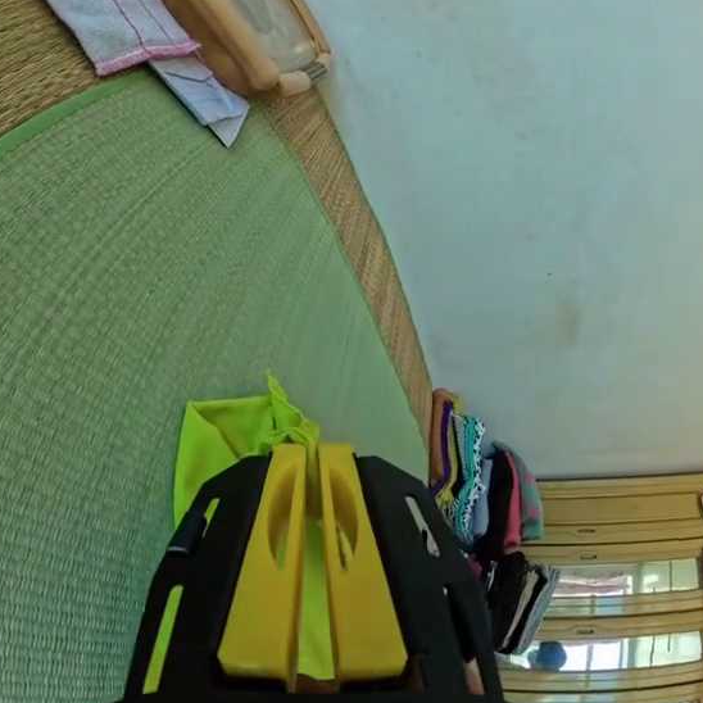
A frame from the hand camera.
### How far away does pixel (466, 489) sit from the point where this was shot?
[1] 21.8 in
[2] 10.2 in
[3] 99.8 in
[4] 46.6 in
[4] 46.6 in

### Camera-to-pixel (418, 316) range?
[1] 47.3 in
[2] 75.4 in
[1] 47.3 in

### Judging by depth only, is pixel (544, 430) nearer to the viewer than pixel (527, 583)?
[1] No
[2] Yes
[1] No

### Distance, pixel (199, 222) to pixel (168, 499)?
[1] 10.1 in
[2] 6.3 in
[1] 10.1 in

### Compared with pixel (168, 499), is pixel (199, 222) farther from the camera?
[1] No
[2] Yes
[2] Yes

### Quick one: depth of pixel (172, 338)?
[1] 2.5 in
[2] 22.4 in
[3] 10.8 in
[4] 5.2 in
[3] 10.8 in

